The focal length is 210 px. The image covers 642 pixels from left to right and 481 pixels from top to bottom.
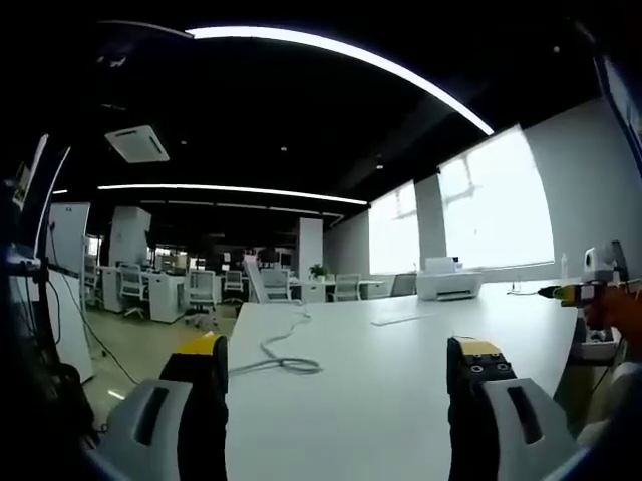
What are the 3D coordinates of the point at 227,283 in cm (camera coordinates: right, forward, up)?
(-268.0, 479.3, -104.5)

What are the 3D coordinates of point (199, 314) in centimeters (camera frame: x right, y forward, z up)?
(-244.3, 311.8, -132.0)

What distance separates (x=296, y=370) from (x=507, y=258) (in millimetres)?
2867

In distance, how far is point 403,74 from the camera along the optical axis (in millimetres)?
1325

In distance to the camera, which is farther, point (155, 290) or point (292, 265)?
point (292, 265)

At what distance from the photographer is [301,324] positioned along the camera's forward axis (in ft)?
2.213

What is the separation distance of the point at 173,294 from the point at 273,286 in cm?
174.5

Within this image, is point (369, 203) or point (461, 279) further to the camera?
point (369, 203)

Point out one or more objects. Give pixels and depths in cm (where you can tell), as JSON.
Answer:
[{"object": "flat white strip", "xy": [401, 320], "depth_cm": 70.2}, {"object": "printer", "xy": [449, 284], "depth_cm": 113.2}, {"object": "pale cable", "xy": [281, 360]}]

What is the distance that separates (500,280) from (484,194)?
47.30 inches

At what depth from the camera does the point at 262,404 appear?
0.647 ft

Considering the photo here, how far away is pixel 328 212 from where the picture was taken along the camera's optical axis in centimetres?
569.5

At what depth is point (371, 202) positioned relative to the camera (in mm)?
5070

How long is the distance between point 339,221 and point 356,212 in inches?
32.72

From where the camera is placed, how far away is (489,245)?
2.299 meters

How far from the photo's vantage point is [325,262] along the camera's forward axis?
7047mm

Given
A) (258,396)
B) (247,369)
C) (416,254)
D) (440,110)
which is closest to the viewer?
(258,396)

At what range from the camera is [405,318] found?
0.725m
